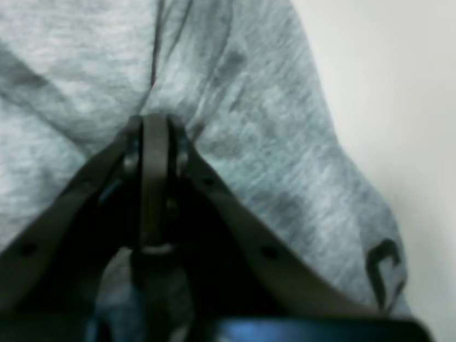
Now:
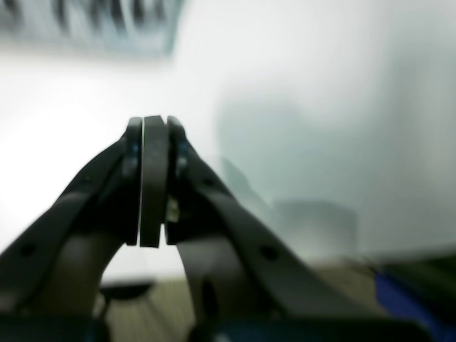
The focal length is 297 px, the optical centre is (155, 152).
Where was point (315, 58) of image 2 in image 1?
out of view
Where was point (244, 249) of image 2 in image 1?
on the gripper
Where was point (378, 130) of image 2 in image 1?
out of view
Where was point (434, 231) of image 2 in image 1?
out of view
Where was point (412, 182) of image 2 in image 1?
out of view
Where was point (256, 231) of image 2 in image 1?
on the gripper
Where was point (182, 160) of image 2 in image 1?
on the gripper
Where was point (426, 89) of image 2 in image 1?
out of view
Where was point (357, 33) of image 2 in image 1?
out of view
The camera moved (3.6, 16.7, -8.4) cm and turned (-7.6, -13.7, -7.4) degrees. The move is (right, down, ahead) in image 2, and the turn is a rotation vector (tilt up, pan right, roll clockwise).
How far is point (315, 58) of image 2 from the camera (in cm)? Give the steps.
Same point in image 1: out of view, so can't triangulate
Estimated depth ~ 16.6 cm
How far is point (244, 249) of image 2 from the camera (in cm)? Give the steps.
Same point in image 1: it moves with the camera, so can't triangulate
Estimated depth ~ 6.4 cm
